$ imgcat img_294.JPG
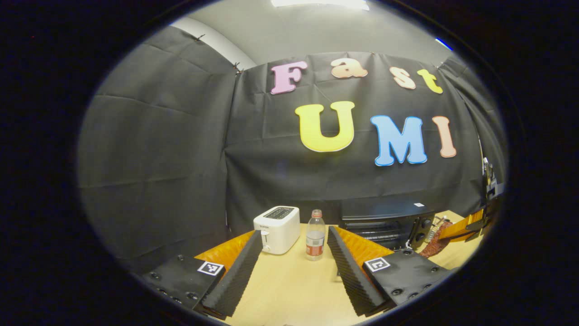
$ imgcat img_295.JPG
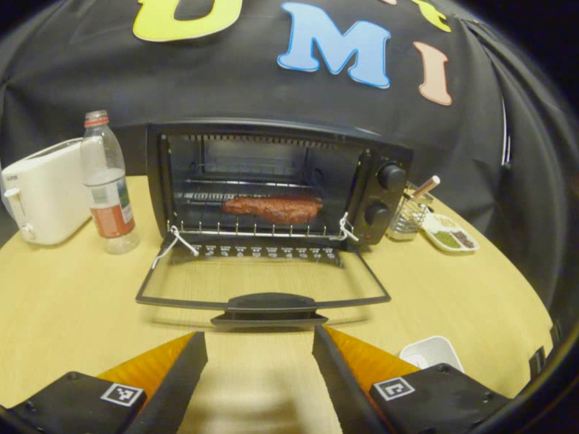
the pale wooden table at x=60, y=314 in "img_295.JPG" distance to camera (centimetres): 16.9
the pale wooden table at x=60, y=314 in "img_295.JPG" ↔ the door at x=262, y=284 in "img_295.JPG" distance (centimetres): 29.5
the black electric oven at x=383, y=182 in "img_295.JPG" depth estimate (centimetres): 31.3
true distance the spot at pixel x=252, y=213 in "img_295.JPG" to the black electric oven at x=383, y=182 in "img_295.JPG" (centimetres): 19.4
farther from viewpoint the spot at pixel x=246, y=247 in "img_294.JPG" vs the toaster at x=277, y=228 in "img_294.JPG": toaster at x=277, y=228 in "img_294.JPG"
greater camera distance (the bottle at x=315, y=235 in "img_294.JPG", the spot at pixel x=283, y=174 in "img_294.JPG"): spot at pixel x=283, y=174 in "img_294.JPG"
